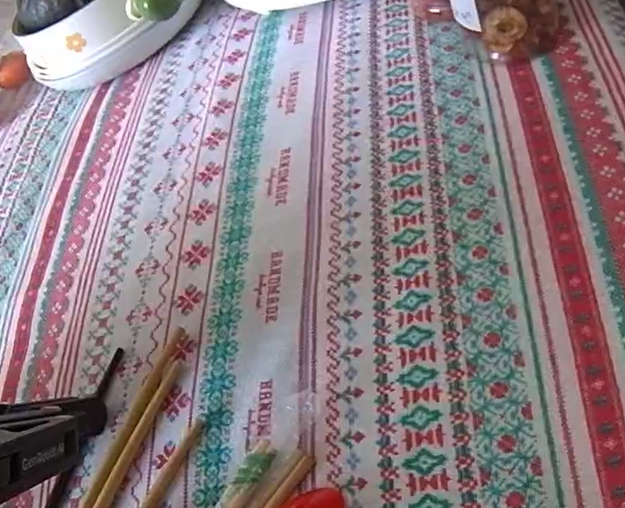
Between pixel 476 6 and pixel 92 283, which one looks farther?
pixel 92 283

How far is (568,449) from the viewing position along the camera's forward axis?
206 mm

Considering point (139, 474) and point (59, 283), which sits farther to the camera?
point (59, 283)

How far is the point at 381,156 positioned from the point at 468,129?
47mm

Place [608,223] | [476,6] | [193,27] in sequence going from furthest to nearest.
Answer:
[193,27]
[476,6]
[608,223]

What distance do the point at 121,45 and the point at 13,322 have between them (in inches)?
8.71

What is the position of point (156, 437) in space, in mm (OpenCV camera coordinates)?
(-76, 82, 287)

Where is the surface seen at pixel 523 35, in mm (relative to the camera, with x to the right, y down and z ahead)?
(111, -125, 332)

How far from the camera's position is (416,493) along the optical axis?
222mm

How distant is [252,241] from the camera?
0.335 metres

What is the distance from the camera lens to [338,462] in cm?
24.3

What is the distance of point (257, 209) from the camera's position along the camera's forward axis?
34.8 cm

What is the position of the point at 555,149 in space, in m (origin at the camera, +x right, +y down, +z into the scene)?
(0.115, -0.052, 0.293)

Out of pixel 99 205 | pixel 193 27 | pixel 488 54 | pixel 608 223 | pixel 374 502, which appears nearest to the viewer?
pixel 374 502

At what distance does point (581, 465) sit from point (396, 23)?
0.309m

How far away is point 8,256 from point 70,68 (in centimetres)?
15.5

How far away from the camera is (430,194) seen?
0.307m

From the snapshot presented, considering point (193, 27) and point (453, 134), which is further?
point (193, 27)

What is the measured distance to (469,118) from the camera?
32.9 cm

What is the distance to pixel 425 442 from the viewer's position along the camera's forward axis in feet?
0.764

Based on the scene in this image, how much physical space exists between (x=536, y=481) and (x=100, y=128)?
399 mm

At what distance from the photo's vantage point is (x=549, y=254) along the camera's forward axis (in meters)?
0.258

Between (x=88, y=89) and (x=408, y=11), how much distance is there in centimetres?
27.9
